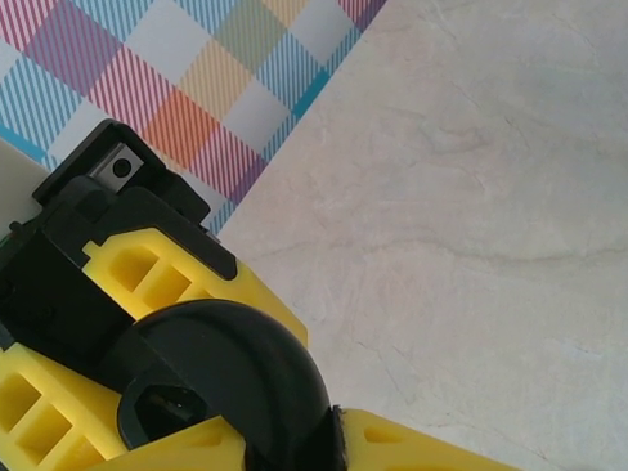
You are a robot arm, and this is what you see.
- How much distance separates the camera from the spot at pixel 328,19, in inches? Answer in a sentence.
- The spot at pixel 328,19 has a depth from the camera of 31.7 in.
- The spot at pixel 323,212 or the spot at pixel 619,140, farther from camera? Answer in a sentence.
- As for the spot at pixel 323,212 and the spot at pixel 619,140, the farther away is the spot at pixel 323,212.
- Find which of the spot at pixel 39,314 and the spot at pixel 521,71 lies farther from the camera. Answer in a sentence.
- Of the spot at pixel 39,314 and the spot at pixel 521,71, the one sitting further away is the spot at pixel 521,71.
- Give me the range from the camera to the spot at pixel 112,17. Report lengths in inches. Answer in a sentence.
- From the viewpoint of this photo, the spot at pixel 112,17 is 25.0 in away.
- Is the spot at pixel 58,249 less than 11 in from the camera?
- Yes
